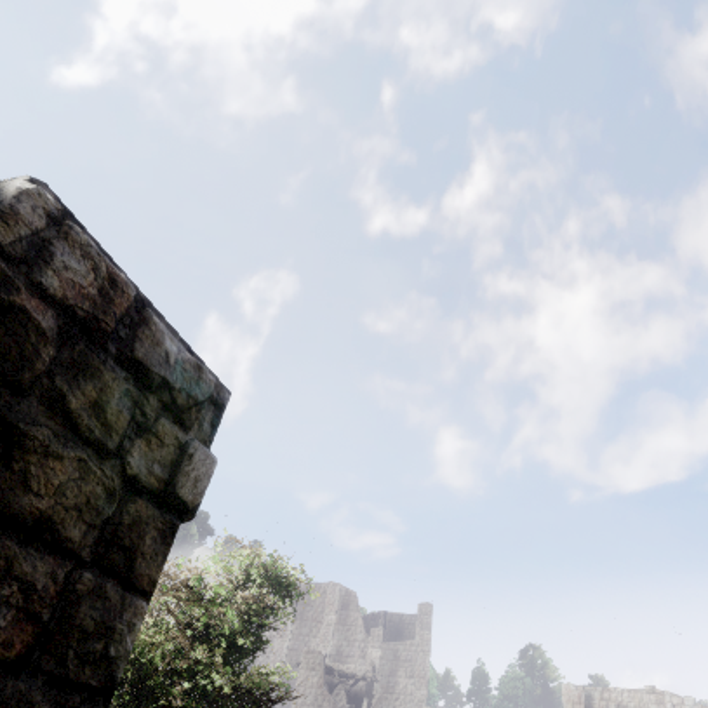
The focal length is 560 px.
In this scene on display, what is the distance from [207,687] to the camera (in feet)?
26.6

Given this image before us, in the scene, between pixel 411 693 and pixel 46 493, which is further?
pixel 411 693

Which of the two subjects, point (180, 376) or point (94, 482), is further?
point (180, 376)

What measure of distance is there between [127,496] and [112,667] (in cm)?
58

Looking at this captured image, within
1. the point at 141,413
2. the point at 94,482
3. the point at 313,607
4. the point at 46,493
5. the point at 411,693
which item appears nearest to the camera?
the point at 46,493

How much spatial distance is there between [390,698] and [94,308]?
61.0 meters

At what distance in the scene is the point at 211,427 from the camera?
8.95 feet

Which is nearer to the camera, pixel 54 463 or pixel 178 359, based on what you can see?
pixel 54 463

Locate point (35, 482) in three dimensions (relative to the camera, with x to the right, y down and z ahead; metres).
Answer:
(-0.99, 0.41, 1.90)

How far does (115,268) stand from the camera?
2300 mm

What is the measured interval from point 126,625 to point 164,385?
0.92 metres

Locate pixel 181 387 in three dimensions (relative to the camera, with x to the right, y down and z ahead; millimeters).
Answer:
(-736, 150, 2571)

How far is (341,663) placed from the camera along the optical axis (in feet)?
182

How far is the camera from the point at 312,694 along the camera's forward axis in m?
45.7

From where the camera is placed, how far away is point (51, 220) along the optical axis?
2.06 m

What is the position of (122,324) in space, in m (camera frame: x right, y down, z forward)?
(-0.88, -0.11, 2.30)

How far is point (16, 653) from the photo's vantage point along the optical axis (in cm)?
179

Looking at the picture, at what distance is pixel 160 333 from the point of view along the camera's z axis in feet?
8.17

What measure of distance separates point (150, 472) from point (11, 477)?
1.87ft

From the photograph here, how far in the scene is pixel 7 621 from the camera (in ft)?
5.83

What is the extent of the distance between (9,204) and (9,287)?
283mm

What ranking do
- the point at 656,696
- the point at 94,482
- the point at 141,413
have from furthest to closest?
the point at 656,696 > the point at 141,413 > the point at 94,482

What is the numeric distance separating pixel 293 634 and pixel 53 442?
62657 millimetres
